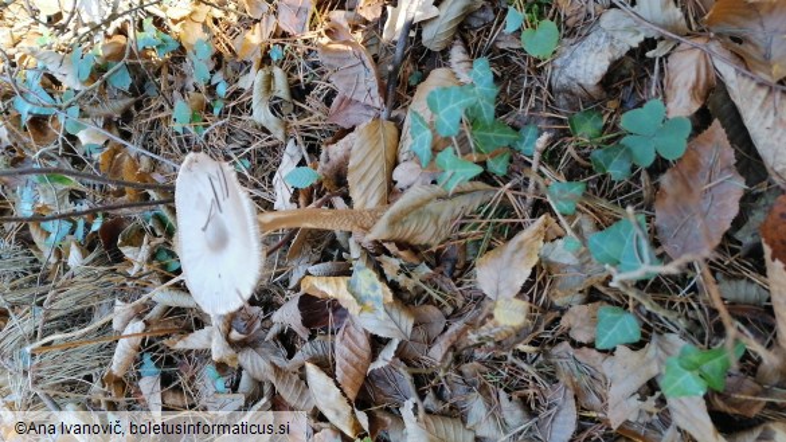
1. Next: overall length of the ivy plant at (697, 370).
4.2 cm
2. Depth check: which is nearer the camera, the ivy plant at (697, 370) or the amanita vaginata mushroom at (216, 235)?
the ivy plant
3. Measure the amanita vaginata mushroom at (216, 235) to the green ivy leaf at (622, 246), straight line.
21.4 cm
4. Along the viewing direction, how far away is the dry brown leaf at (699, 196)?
38.6 cm
